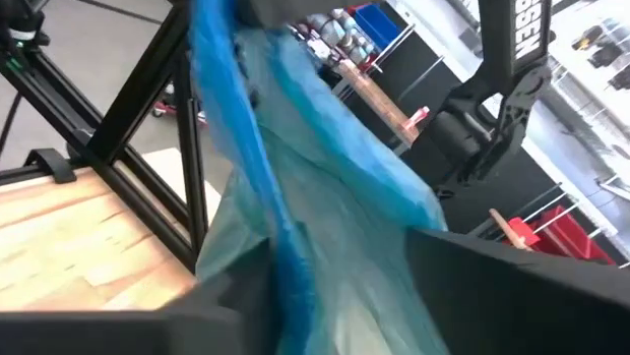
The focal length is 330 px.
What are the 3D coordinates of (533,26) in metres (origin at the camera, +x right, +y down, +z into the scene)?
(0.182, -0.125, 0.271)

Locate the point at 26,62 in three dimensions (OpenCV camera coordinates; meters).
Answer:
(-0.451, -0.180, 0.514)

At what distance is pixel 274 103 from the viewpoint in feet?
0.309

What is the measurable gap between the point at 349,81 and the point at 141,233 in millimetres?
2338

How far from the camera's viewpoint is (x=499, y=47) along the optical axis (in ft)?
0.897

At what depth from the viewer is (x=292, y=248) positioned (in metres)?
0.088

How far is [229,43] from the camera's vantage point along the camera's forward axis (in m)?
0.078

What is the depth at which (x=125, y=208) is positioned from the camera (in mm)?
480

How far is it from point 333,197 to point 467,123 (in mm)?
276

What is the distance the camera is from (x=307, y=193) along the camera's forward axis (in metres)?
0.099

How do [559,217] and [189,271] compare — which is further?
[559,217]

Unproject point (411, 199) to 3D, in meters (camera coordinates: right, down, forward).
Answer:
(0.028, 0.006, 0.094)

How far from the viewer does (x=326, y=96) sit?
0.094 metres

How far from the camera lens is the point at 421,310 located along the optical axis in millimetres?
90

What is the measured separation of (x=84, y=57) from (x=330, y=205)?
95.81 inches

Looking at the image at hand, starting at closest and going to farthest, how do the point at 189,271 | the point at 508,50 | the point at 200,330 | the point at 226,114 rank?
the point at 200,330 → the point at 226,114 → the point at 508,50 → the point at 189,271

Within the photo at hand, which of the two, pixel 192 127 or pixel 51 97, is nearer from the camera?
pixel 192 127

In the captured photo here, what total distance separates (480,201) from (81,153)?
4.090 m

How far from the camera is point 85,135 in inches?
19.39

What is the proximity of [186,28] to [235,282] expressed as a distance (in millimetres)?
404

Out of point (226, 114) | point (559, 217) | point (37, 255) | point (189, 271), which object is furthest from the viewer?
point (559, 217)
